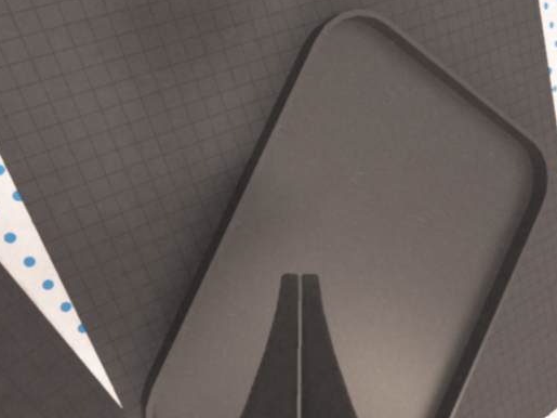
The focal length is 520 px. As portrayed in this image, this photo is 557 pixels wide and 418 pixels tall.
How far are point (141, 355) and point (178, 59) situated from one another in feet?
0.55

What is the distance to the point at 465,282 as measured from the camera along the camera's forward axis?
39.1 cm

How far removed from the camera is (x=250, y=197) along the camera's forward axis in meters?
0.31

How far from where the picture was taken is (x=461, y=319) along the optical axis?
1.294 ft

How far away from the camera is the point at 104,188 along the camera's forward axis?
278 mm

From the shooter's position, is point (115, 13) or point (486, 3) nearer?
point (115, 13)

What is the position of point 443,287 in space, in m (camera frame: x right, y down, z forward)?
(0.124, 0.059, 0.383)

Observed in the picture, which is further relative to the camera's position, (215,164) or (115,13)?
(215,164)

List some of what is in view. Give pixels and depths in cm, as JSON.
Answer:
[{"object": "tray", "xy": [381, 240], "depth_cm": 35.4}]

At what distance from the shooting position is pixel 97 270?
281 millimetres

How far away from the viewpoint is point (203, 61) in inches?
11.49

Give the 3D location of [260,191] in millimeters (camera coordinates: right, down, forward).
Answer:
(-11, -11, 312)

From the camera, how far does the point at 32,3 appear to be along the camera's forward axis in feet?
0.83

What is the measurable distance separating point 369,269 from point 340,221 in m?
0.04

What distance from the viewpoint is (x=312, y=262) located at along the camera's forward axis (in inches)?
13.10

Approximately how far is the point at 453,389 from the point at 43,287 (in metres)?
0.30

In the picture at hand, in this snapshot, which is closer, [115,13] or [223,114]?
[115,13]

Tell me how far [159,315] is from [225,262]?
4.9cm
